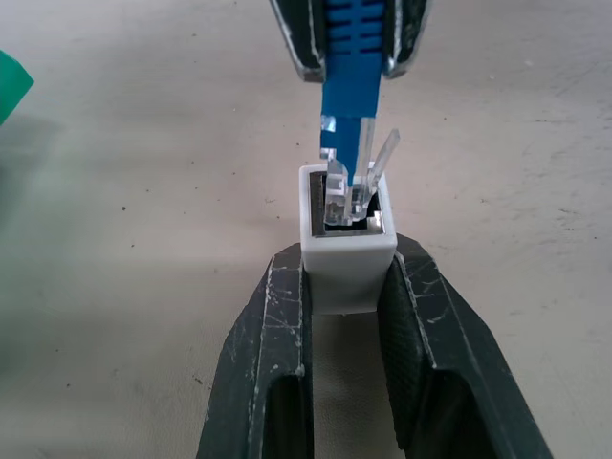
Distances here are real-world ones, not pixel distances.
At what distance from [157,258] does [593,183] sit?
0.414 ft

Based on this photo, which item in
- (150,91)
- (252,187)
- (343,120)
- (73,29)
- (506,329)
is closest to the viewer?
(343,120)

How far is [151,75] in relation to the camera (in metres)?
0.144

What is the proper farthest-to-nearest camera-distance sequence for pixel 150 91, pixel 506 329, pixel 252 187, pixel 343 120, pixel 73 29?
pixel 73 29 > pixel 150 91 > pixel 252 187 > pixel 506 329 > pixel 343 120

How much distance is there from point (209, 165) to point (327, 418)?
3.16 inches

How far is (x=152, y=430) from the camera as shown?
0.082 meters

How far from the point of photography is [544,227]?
0.102 m

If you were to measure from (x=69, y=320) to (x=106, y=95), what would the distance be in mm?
87

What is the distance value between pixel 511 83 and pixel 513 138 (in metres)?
0.025

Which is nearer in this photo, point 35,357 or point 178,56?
point 35,357

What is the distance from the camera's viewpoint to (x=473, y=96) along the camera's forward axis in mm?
128

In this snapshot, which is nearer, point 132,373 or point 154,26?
point 132,373

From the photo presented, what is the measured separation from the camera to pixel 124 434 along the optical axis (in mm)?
81

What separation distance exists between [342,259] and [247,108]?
79 millimetres

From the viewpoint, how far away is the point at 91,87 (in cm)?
14.3

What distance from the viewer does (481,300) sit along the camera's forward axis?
0.299 feet

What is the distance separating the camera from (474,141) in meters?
0.118

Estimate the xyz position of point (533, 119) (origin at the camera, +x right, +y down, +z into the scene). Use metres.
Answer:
(0.074, -0.037, 0.122)

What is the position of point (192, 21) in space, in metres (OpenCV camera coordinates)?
(-0.049, -0.091, 0.161)

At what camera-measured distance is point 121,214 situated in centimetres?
11.2

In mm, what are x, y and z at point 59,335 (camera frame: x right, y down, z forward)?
(-62, 26, 95)

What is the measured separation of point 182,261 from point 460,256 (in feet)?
0.242

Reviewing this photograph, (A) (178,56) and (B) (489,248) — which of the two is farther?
(A) (178,56)
